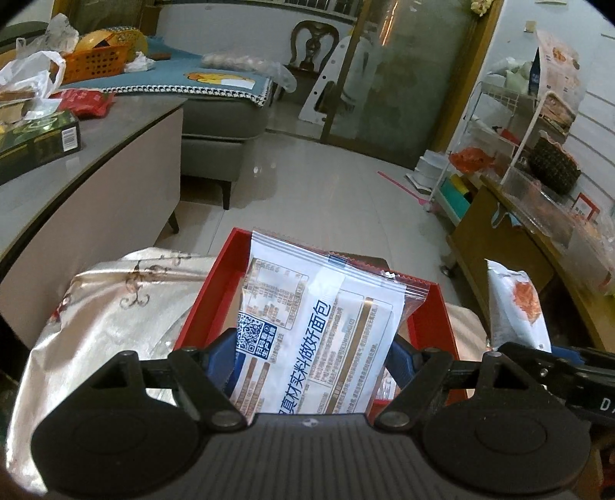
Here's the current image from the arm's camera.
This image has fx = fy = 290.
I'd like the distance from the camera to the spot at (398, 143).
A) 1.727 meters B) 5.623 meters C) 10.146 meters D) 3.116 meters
A) 1.727 meters

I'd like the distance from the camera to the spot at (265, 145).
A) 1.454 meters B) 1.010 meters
A) 1.454 meters

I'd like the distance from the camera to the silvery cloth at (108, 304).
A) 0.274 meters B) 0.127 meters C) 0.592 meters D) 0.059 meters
A) 0.274 meters

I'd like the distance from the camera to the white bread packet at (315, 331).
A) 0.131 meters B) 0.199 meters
A) 0.131 meters

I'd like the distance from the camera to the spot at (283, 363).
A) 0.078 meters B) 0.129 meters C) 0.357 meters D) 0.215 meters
B) 0.129 meters

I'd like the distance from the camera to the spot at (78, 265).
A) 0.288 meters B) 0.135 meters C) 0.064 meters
A) 0.288 meters

